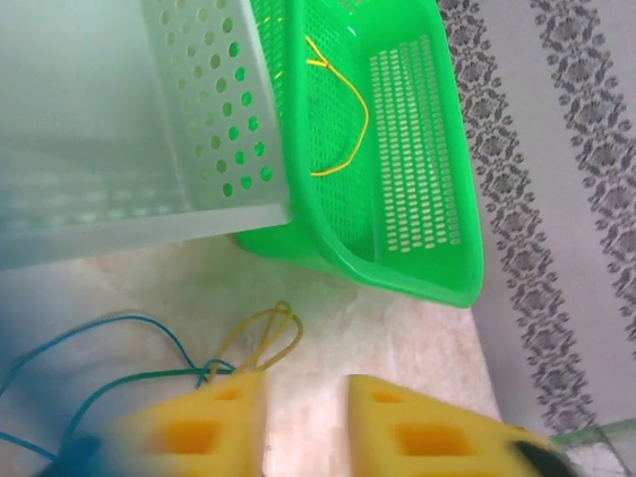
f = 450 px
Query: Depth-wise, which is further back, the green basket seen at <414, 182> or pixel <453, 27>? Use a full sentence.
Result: From the camera's viewpoint, the farther of the green basket seen at <414, 182> and pixel <453, 27> is pixel <453, 27>.
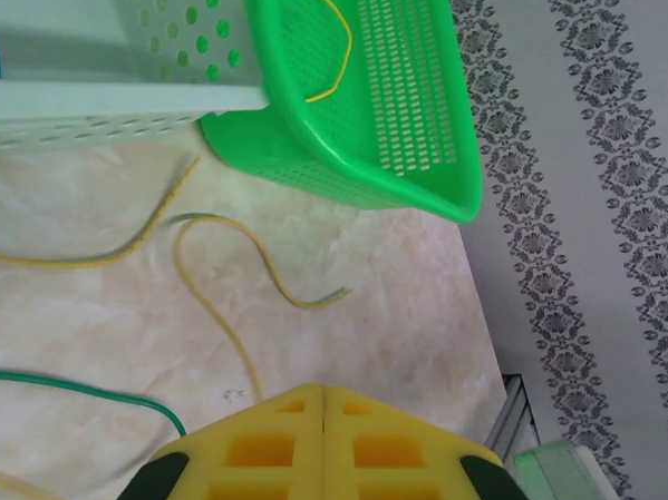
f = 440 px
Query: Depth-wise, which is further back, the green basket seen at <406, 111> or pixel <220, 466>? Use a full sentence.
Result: From the camera's viewpoint, the farther of the green basket seen at <406, 111> and pixel <220, 466> is the green basket seen at <406, 111>.
